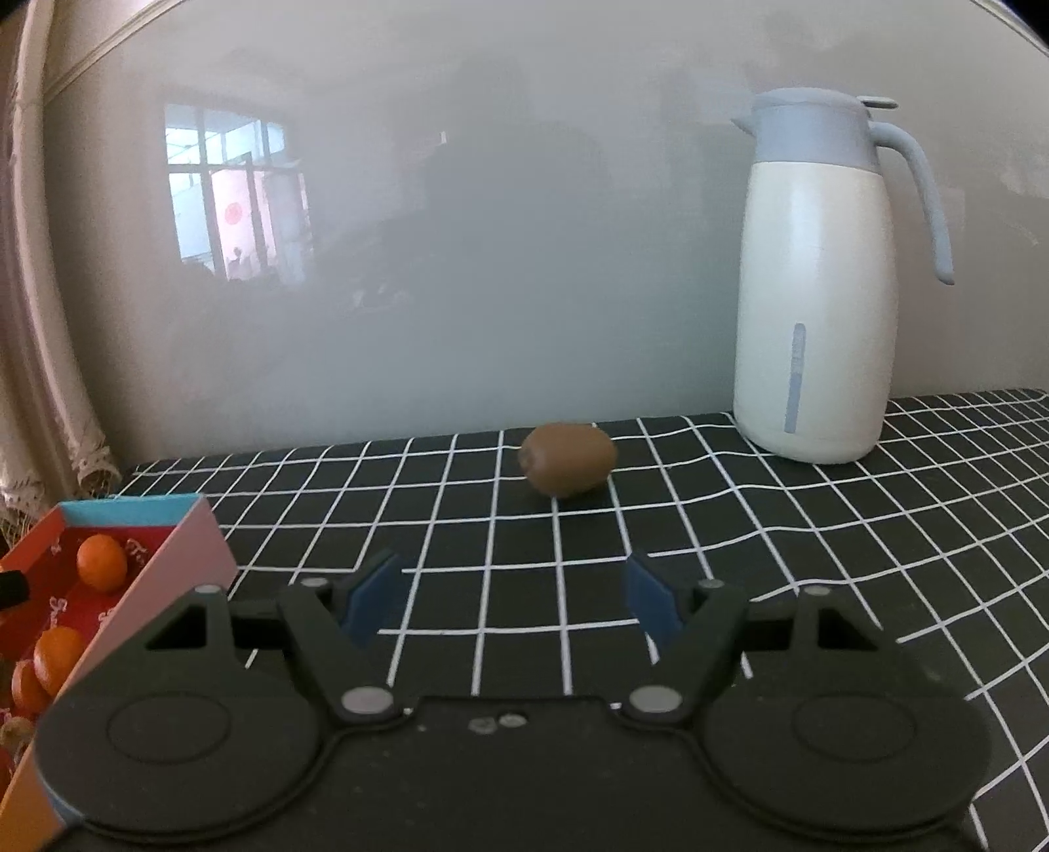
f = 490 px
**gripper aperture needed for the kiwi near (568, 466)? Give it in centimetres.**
6.1

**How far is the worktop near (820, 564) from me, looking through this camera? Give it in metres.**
0.221

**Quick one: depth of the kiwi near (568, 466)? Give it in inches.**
11.6

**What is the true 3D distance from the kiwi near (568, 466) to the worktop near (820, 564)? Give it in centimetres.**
16.0

